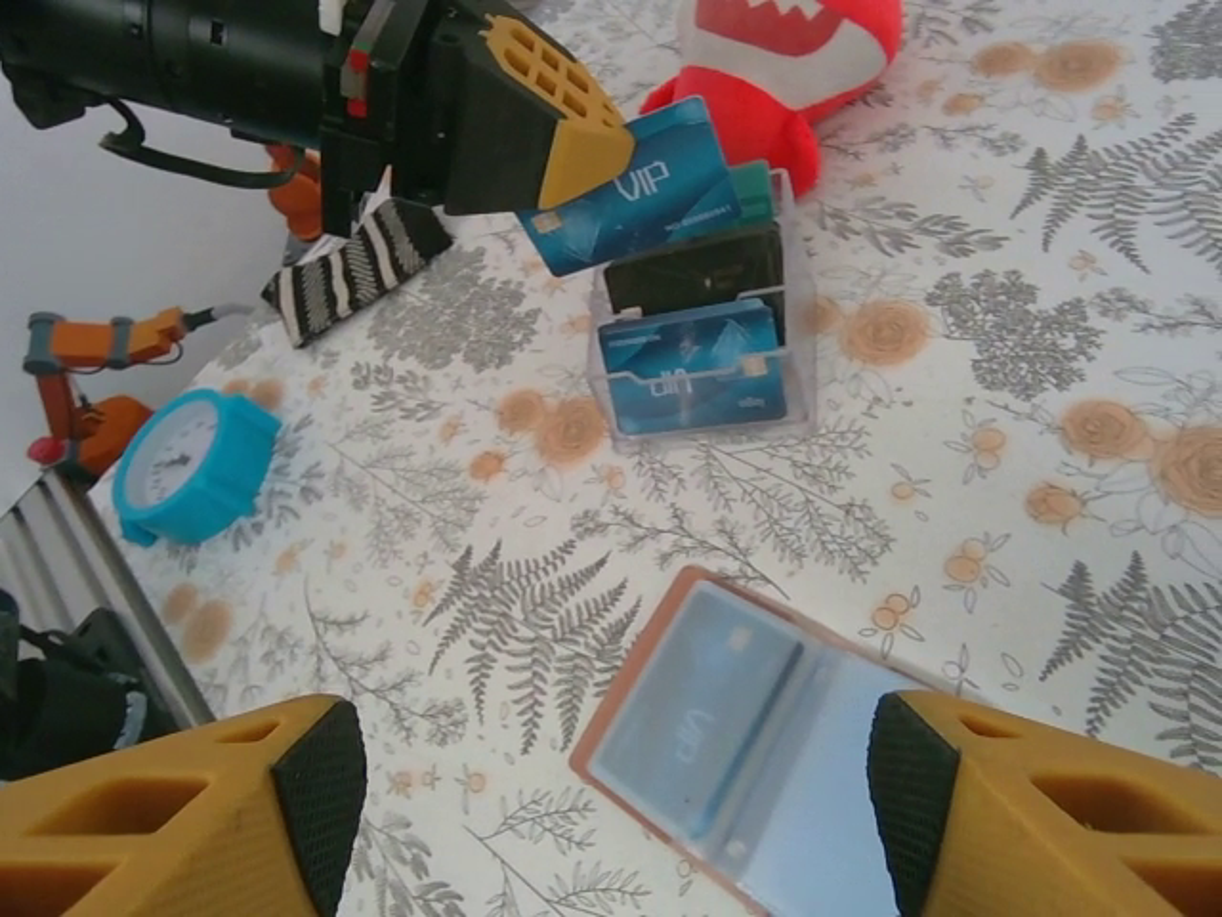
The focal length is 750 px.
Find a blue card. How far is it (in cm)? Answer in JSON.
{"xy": [659, 182], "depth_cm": 29.0}
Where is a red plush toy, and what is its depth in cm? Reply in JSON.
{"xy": [793, 46], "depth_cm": 40.6}
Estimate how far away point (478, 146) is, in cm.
25.3
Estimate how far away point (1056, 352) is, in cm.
33.3
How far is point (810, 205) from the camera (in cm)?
43.7
